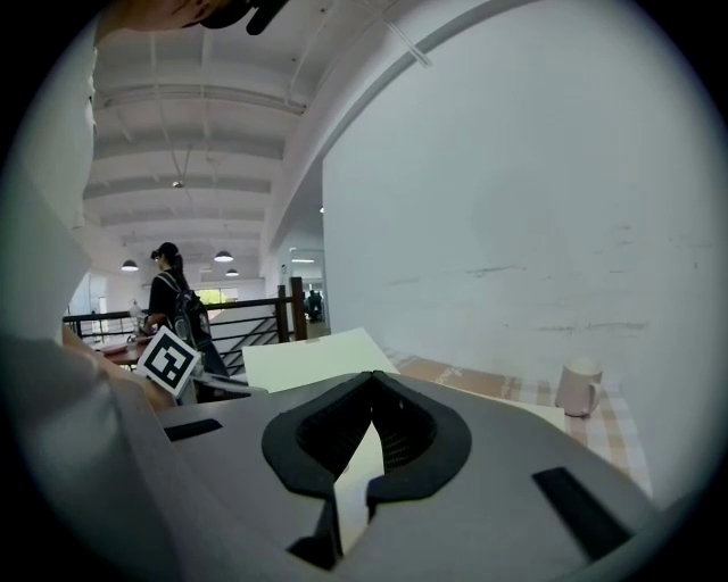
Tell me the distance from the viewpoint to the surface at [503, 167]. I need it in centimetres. 32.5
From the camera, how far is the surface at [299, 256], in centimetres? 458.3
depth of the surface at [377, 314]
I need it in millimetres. 777
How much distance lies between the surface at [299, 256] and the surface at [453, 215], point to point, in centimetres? 471.5
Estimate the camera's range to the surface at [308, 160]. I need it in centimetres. 133.2
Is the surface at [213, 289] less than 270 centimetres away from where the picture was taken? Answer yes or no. No.
